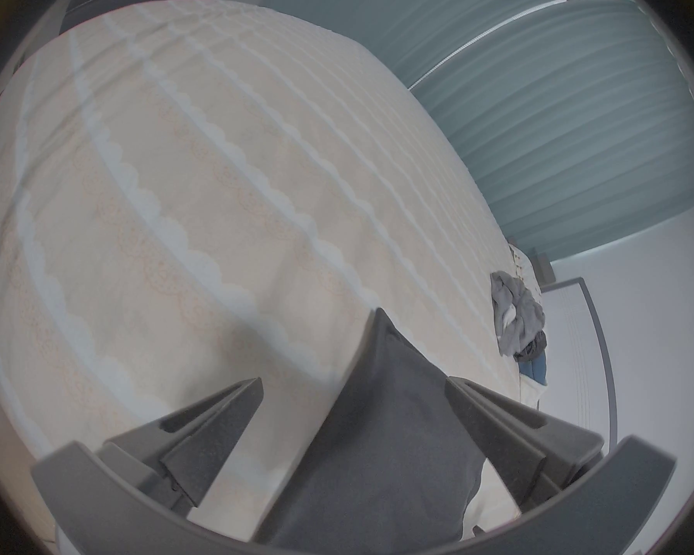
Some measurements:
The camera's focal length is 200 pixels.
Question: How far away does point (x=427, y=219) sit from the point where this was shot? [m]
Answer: Looks like 0.30 m.

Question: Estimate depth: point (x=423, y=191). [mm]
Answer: The depth is 331 mm.

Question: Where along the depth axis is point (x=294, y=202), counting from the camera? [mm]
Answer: Approximately 155 mm.

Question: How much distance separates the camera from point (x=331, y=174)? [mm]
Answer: The depth is 192 mm.

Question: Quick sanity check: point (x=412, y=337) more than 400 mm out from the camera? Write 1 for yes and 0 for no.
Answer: 0

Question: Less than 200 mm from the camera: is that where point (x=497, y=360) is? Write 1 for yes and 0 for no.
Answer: 0

